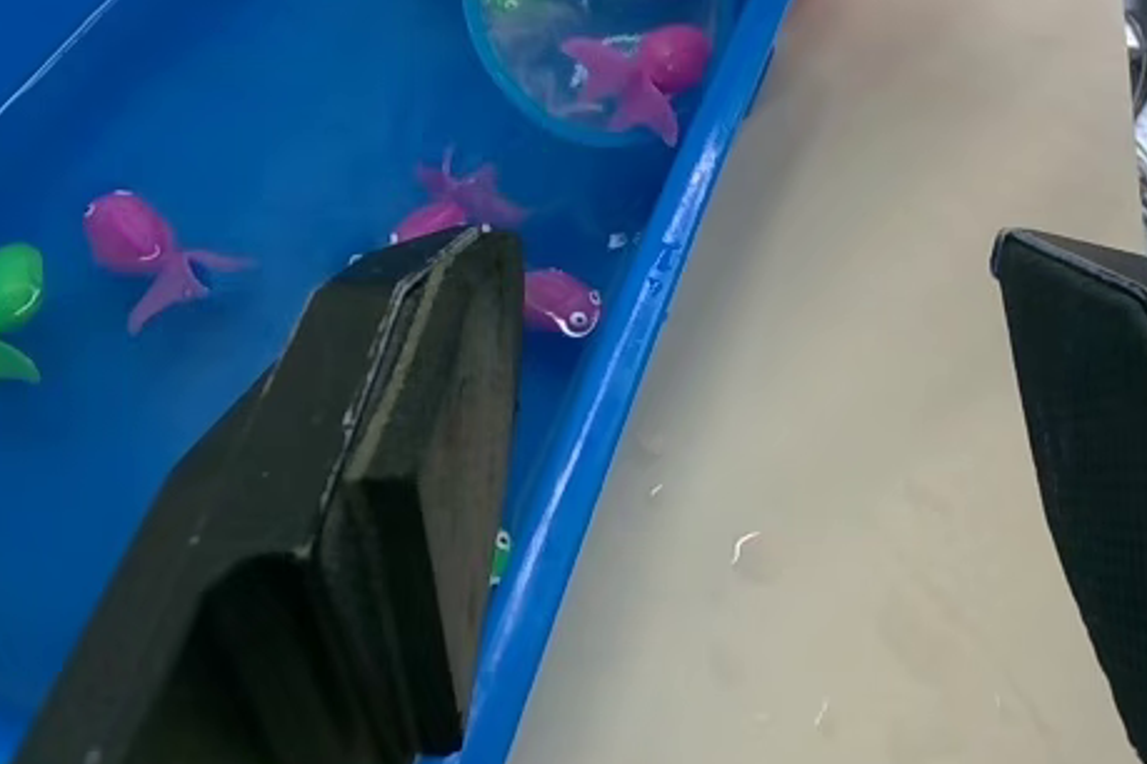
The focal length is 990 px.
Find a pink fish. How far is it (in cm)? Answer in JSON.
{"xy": [128, 235], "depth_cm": 23.1}
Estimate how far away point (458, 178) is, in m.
0.271
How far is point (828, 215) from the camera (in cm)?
32.8
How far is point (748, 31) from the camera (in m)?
0.250
